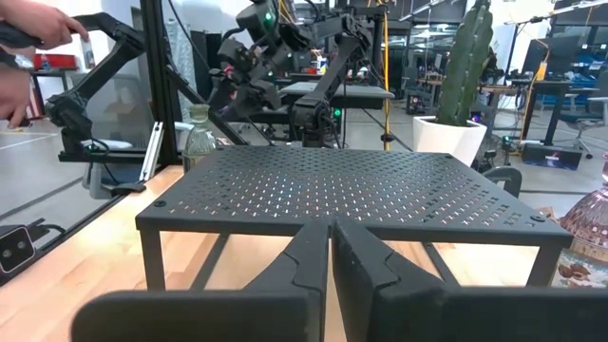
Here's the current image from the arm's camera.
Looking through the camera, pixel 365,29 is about 79.1 cm away.
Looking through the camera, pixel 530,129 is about 441.6 cm away.
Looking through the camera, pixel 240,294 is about 3.6 cm away.
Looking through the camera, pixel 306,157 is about 38.9 cm away.
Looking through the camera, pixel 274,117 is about 128.4 cm away.
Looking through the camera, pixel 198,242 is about 44.9 cm away.
